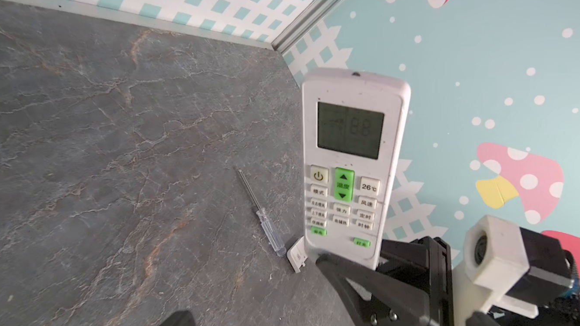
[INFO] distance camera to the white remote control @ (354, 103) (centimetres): 14.5
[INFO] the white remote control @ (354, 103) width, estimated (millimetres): 52
